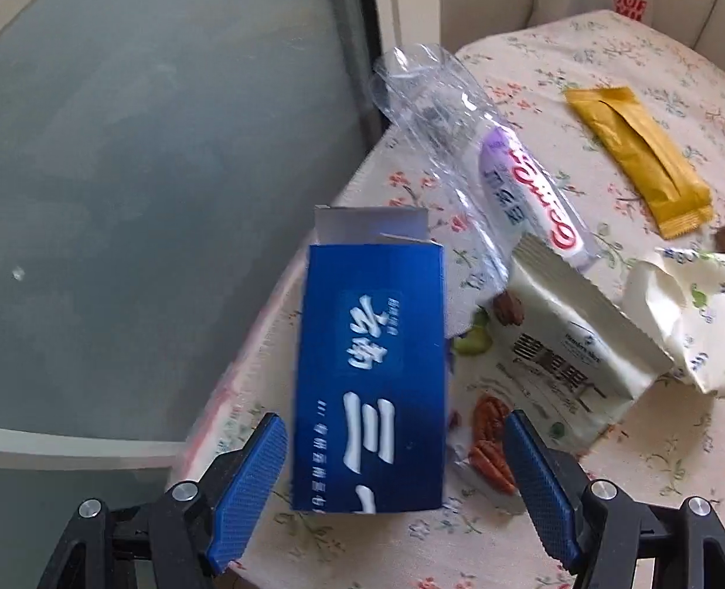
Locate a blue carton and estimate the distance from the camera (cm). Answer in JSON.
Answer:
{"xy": [373, 373], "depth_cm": 12.4}

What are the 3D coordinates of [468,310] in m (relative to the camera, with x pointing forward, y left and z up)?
(0.167, -0.050, -0.007)

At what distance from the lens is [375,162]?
0.205 metres

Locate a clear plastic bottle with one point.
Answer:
(472,174)

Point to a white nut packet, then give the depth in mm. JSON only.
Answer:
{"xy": [572, 350], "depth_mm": 108}

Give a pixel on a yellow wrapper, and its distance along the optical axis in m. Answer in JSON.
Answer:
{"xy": [642, 156], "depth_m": 0.172}

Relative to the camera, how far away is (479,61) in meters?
0.234

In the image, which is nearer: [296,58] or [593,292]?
[593,292]

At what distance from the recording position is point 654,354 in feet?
0.313

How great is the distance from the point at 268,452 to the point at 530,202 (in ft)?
0.406

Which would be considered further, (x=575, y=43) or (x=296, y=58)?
(x=575, y=43)

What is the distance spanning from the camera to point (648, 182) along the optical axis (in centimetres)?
16.8

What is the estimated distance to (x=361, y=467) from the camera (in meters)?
0.113

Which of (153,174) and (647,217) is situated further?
(647,217)

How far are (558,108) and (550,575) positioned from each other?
0.291 m

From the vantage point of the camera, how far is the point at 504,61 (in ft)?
0.762

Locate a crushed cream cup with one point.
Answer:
[712, 320]

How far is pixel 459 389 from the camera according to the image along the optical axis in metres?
0.138

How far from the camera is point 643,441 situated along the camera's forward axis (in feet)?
0.421

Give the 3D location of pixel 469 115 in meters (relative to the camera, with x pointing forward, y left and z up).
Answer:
(0.139, -0.045, 0.079)

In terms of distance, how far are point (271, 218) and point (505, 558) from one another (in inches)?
8.70

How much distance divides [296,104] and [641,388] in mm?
209
